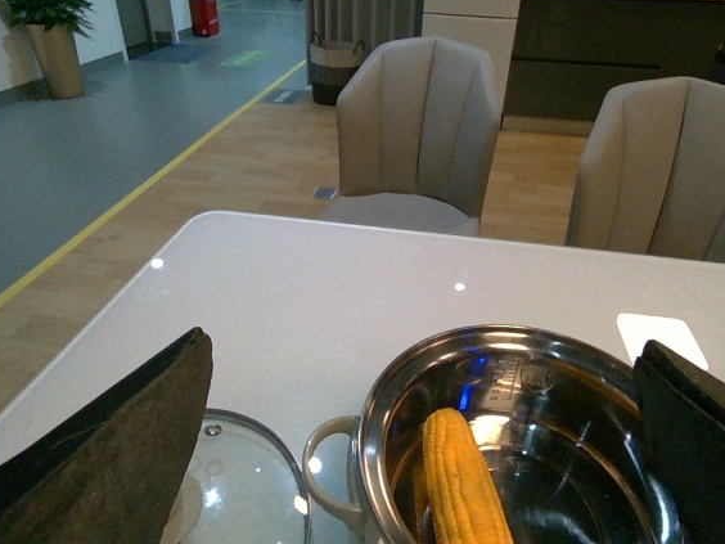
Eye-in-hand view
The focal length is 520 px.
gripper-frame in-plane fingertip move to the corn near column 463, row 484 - 48 millimetres right; 224 millimetres down.
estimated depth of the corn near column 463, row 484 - 323 millimetres.
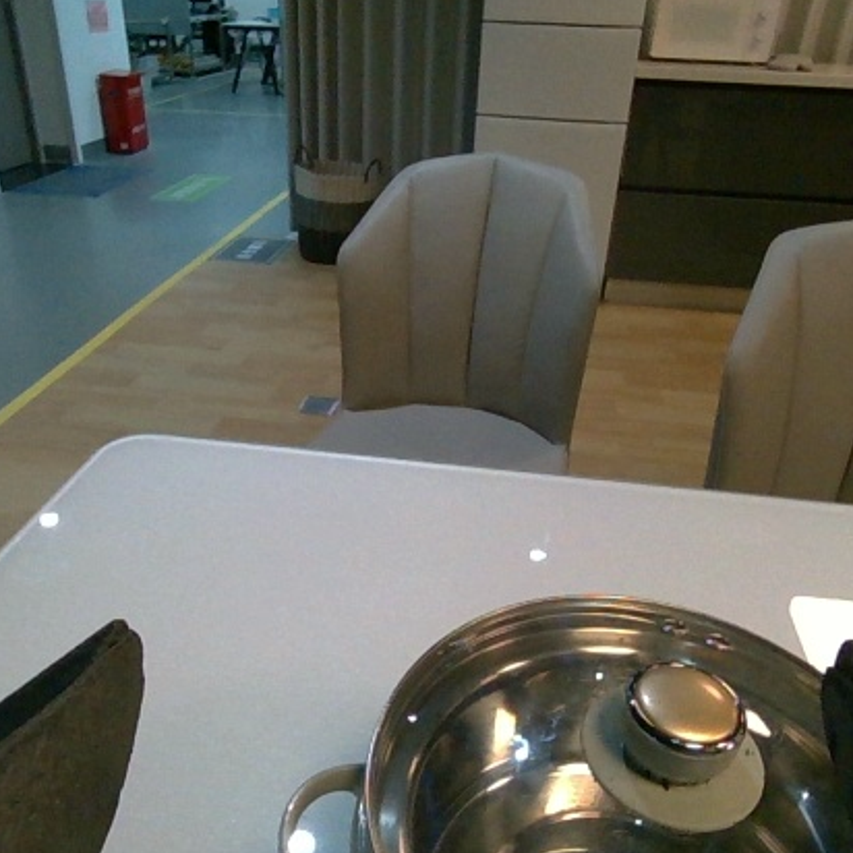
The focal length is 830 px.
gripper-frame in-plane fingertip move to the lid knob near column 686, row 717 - 95 millimetres right; 155 millimetres down.
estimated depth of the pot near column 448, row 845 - 378 millimetres.
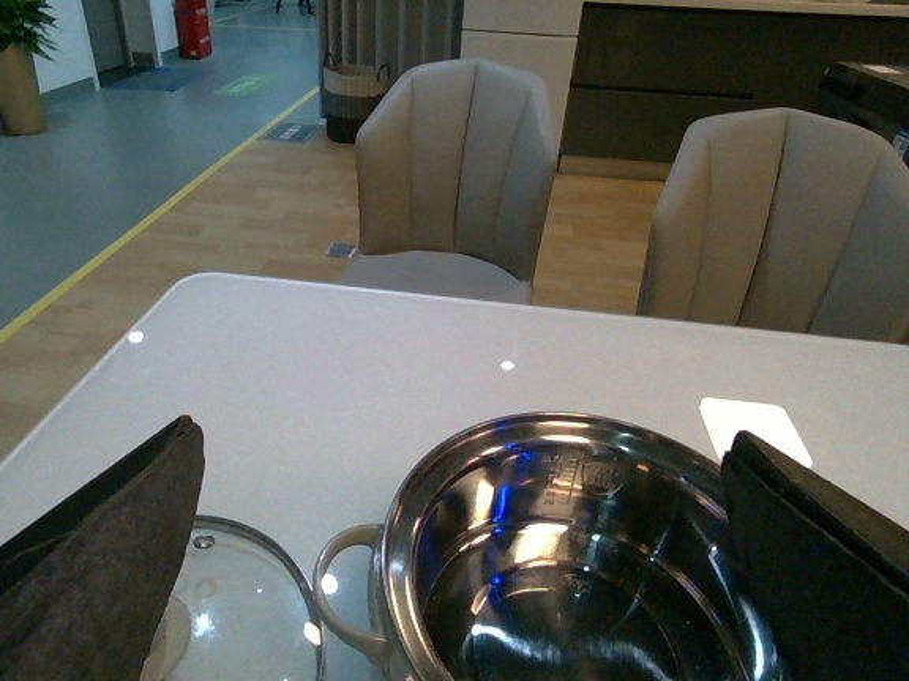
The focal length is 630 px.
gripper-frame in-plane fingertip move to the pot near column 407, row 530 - 6 millimetres left; 212 millimetres down.
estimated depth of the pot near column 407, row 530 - 352 millimetres.
